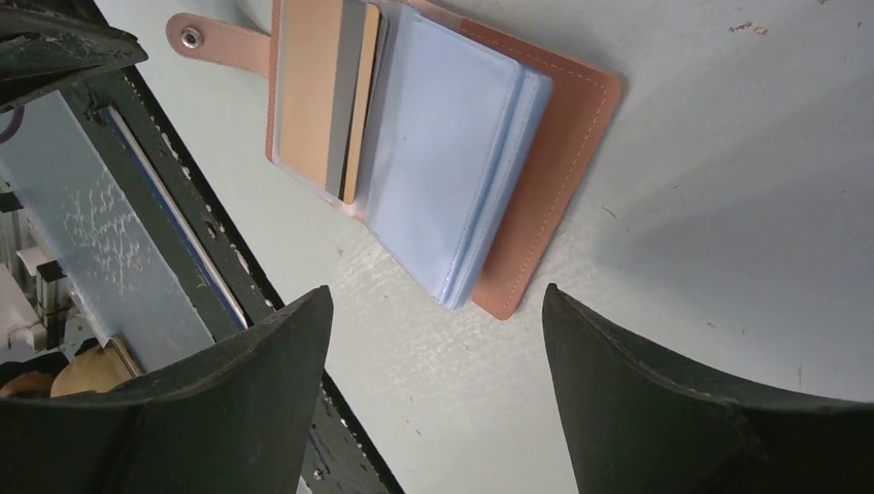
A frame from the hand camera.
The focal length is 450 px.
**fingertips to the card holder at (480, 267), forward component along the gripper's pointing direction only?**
about 2.0 cm

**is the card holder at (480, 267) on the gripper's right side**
yes

